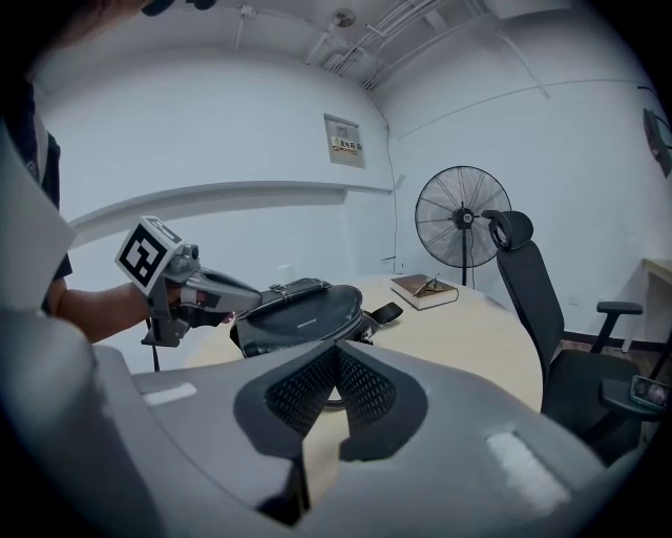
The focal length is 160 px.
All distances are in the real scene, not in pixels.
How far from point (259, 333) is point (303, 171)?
125.4 cm

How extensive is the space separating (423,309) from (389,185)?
165.5cm

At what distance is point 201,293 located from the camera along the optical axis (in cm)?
15.0

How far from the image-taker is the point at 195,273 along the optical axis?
0.562ft

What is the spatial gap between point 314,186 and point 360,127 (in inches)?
38.37

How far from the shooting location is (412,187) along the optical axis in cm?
154.1

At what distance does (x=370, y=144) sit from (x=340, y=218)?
0.96m

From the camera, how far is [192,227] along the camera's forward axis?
835 millimetres

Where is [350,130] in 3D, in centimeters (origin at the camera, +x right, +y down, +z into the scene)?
(13.5, -139.5, 137.6)

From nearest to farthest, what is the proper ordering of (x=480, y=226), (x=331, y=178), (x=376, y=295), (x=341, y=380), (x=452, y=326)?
1. (x=341, y=380)
2. (x=452, y=326)
3. (x=376, y=295)
4. (x=480, y=226)
5. (x=331, y=178)

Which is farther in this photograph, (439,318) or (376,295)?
(376,295)

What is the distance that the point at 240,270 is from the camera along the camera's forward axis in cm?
104.4

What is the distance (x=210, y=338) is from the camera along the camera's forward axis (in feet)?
1.35

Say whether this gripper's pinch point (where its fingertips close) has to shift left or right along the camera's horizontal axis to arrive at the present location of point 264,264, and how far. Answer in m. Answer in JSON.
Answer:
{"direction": "left", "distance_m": 0.546}

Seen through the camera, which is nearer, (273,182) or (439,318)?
(439,318)

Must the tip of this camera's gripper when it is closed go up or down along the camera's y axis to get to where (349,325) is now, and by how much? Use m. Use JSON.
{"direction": "down", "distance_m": 0.048}

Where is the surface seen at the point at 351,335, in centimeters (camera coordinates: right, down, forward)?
(2.3, 12.0, 25.1)

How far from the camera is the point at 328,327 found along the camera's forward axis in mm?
240

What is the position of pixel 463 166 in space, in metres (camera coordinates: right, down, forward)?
(0.902, -0.697, 0.851)

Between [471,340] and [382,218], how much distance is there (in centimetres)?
157.5

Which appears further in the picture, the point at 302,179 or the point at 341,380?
the point at 302,179

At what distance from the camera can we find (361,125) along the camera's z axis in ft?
4.73

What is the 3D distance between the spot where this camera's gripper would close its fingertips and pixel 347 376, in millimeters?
29

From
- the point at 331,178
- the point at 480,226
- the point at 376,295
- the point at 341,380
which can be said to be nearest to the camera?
the point at 341,380

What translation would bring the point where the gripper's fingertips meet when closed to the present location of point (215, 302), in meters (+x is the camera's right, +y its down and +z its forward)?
(-0.139, -0.007, 0.055)

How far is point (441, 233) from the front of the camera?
119.2 centimetres

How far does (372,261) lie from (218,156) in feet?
5.26
